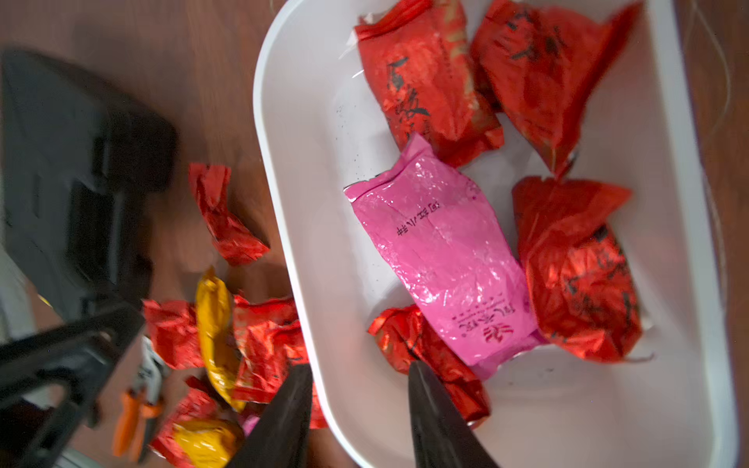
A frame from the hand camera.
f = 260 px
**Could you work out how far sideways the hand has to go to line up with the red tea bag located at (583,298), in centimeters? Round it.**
10 cm to the right.

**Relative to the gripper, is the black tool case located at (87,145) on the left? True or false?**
True.

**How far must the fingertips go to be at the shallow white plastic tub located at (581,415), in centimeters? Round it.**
16 cm.

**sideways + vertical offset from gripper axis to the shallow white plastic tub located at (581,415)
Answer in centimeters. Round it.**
13 cm to the right, 8 cm down.

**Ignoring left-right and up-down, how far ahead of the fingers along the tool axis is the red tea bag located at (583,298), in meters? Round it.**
0.03 m.

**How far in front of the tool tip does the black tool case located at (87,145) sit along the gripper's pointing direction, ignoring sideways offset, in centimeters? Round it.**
16 cm.

